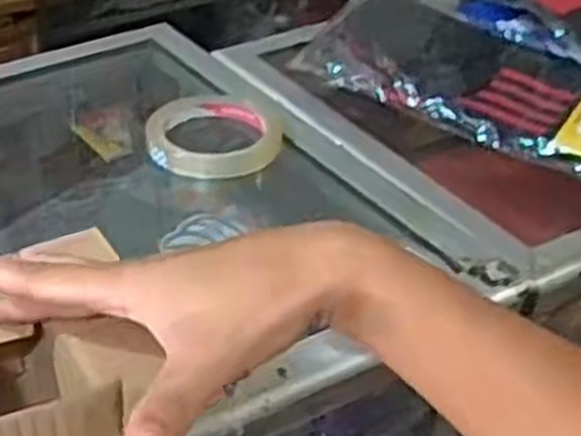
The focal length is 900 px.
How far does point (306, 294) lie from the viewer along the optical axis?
0.315 meters

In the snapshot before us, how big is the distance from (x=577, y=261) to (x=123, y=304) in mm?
379

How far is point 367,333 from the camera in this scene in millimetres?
329

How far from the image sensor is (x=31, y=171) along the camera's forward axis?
2.100 m

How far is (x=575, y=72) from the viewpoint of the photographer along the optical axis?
69.6cm

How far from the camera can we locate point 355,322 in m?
0.328

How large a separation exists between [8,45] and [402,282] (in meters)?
1.519

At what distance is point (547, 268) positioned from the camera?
612 mm

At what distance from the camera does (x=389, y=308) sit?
32.1cm

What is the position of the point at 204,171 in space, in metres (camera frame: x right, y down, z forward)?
(-0.063, -0.032, 0.647)

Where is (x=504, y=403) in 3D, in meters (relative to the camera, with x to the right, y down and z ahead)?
(0.072, 0.065, 0.321)

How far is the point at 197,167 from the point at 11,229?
0.219 meters

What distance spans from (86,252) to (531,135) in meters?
0.368

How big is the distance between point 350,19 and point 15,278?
1.611 ft

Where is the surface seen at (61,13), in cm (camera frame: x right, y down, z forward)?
(-51.0, -44.7, 198.5)

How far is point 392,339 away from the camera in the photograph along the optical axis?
0.327m

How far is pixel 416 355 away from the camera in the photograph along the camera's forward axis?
0.326 metres
